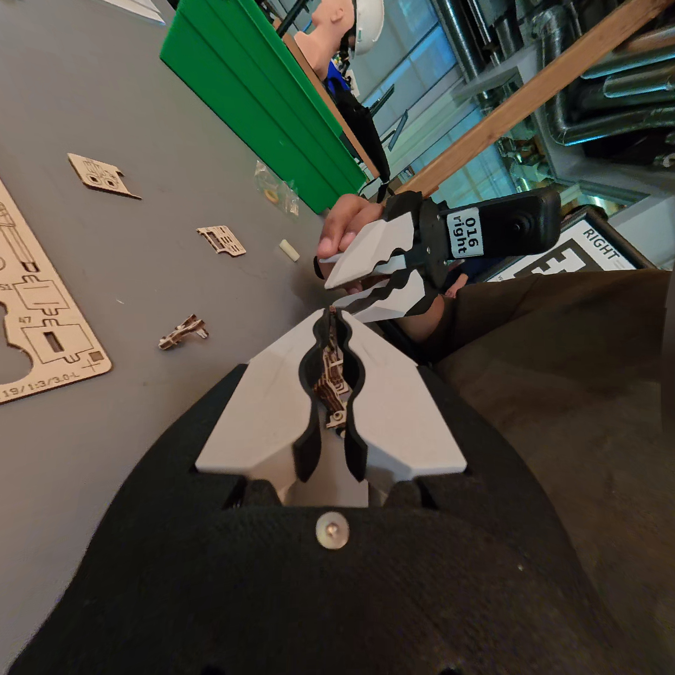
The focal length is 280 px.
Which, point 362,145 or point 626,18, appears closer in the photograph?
point 362,145

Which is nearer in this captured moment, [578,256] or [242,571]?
[242,571]

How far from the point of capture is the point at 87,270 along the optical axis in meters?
0.139

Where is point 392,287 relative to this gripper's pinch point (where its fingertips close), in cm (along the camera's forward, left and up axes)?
(3.8, -3.7, 1.9)

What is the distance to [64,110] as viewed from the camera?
17.6 cm

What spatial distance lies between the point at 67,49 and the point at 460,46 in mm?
6364

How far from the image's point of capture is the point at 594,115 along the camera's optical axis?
285.9 centimetres

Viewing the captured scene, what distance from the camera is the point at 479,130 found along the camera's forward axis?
228.2 cm

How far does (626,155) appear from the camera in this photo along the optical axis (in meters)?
2.838

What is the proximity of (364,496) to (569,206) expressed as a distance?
16.004 feet

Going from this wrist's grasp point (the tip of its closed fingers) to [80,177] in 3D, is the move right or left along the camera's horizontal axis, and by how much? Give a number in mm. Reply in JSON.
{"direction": "left", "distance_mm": 145}

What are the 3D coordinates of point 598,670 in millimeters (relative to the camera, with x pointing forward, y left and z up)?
(37, -34, -43)

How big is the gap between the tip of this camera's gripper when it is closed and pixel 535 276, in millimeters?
367

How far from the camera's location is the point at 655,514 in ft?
0.560

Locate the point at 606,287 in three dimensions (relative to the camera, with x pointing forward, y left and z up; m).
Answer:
(0.312, -0.296, 0.055)

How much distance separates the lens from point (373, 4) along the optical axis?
3.916 ft

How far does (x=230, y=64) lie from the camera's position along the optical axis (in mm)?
324

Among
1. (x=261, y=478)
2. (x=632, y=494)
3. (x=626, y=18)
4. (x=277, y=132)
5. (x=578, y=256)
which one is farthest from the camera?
(x=626, y=18)

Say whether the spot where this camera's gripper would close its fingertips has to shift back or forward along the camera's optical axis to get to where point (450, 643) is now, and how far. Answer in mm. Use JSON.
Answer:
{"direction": "back", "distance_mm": 114}

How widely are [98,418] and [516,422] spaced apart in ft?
0.971

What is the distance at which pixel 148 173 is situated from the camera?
20.9 cm

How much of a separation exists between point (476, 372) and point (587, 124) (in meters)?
3.951

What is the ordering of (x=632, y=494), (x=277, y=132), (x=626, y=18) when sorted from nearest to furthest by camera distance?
1. (x=632, y=494)
2. (x=277, y=132)
3. (x=626, y=18)

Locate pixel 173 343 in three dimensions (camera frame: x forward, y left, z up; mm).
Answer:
(145, 84, -3)

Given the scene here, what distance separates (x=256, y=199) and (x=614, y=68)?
10.680 feet

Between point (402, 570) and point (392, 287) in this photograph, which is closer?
point (402, 570)

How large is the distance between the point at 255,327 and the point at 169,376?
8.0 centimetres
